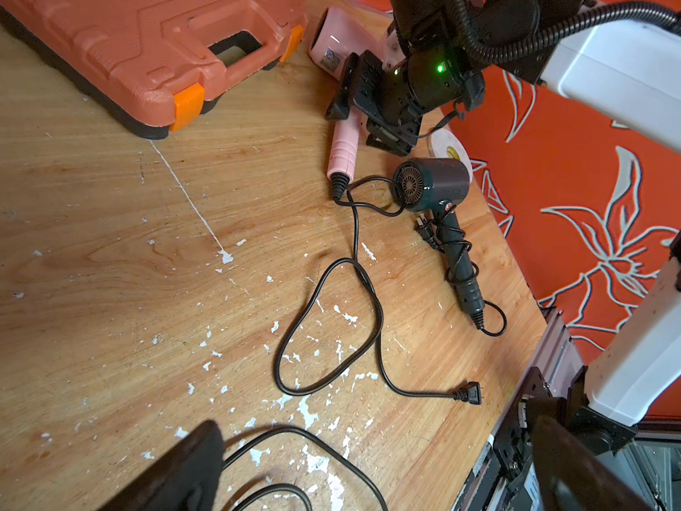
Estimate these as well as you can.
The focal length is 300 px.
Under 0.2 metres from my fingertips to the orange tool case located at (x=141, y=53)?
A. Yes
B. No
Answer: B.
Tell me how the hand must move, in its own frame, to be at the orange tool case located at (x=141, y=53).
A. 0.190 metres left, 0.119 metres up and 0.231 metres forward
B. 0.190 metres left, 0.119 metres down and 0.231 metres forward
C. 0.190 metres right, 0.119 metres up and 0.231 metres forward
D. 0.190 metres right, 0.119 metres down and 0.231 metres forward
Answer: A.
